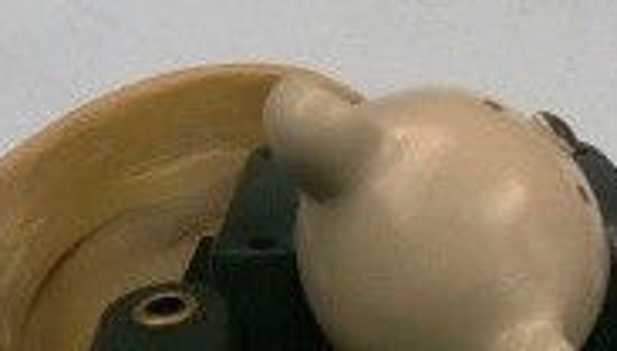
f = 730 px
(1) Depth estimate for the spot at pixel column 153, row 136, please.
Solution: Roughly 10.4 cm from the viewpoint.
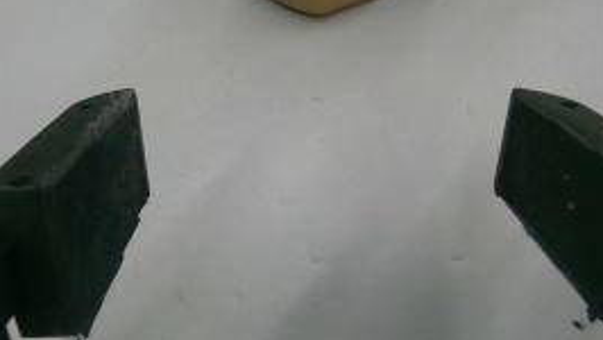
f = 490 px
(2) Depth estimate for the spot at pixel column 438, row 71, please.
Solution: Roughly 16.0 cm from the viewpoint.
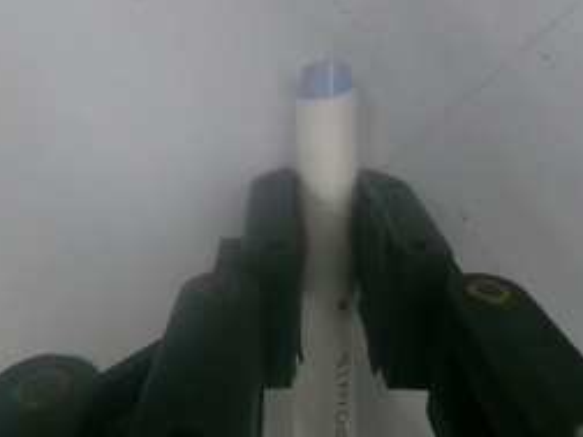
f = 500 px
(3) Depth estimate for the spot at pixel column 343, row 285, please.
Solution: Roughly 8.9 cm from the viewpoint.
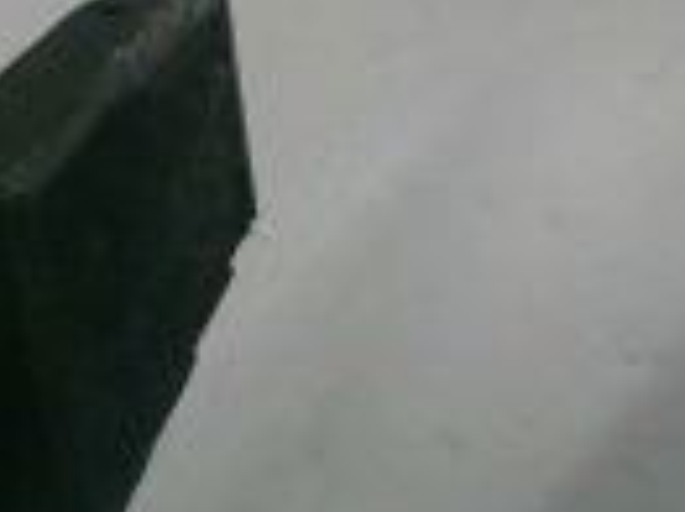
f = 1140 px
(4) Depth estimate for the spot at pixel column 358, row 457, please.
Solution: Roughly 13.9 cm from the viewpoint.
